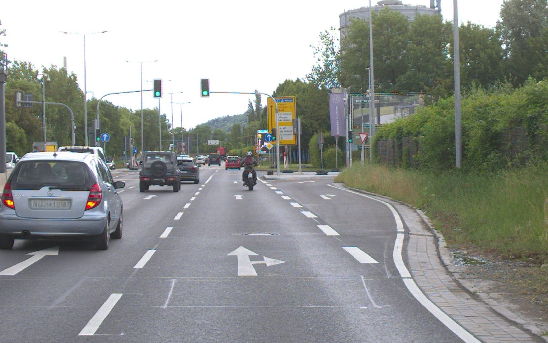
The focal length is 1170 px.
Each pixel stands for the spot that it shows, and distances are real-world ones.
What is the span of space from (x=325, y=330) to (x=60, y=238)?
8332mm

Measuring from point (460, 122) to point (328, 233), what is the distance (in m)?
16.1

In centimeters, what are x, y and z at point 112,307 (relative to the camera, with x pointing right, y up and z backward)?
(-163, -136, -1182)

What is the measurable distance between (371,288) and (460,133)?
24612 millimetres

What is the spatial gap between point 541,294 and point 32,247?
30.8 feet

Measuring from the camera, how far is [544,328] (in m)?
10.5

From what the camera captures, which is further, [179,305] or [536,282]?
[536,282]

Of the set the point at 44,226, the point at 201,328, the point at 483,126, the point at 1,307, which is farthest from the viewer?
the point at 483,126

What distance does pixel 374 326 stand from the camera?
10.6 meters

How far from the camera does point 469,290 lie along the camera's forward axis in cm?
1380

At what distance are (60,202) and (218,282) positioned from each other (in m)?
4.31

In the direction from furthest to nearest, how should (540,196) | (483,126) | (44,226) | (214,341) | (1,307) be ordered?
(483,126) > (540,196) > (44,226) > (1,307) > (214,341)

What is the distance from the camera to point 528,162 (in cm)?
2910

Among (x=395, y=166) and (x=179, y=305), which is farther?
(x=395, y=166)

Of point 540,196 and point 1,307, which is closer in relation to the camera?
point 1,307

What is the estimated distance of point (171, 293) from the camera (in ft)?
42.9

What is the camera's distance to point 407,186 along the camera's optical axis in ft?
137

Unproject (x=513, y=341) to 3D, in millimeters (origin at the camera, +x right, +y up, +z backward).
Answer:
(2005, -1412, -9807)

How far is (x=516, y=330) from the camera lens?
10503 millimetres

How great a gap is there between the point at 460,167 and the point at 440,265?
2241 cm

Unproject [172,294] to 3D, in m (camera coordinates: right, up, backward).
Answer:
(-1.14, -1.37, -13.16)

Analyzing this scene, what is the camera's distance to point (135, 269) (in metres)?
15.8

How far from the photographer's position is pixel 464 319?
11.1 metres
